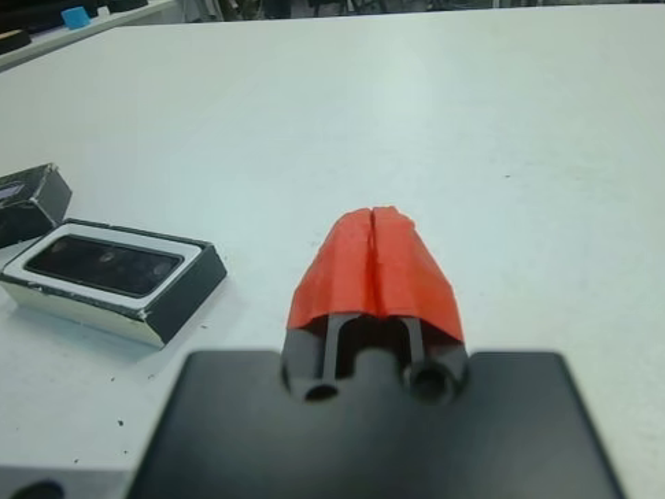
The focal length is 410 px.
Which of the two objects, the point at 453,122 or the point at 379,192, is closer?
the point at 379,192

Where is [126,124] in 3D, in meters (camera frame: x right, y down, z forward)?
(-0.204, -0.125, 0.431)

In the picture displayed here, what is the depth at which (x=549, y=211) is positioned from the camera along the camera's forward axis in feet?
0.682

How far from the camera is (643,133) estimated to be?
251mm

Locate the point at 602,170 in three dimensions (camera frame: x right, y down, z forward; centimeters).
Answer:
(15.9, -4.7, 22.8)

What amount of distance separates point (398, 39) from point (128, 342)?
48.5cm

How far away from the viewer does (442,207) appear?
228 mm

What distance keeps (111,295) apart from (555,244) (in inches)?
8.07

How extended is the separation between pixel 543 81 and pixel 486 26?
0.211 metres

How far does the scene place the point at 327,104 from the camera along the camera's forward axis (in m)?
0.382

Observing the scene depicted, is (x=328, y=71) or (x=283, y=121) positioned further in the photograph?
(x=328, y=71)

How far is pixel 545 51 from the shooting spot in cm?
40.1

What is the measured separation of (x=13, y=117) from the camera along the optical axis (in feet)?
1.715

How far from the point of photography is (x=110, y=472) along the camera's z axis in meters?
0.146

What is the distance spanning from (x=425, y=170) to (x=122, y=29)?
3.029ft

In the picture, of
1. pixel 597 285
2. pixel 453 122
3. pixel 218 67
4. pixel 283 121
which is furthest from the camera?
pixel 218 67

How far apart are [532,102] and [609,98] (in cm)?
5.6

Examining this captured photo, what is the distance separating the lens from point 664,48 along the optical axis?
0.361 metres

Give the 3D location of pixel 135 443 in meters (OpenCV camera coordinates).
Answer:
(-0.071, 0.070, 0.153)

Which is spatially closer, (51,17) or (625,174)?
(625,174)

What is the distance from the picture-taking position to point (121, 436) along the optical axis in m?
0.156

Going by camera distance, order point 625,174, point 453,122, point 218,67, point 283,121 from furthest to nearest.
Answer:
1. point 218,67
2. point 283,121
3. point 453,122
4. point 625,174

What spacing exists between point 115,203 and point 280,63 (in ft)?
0.992
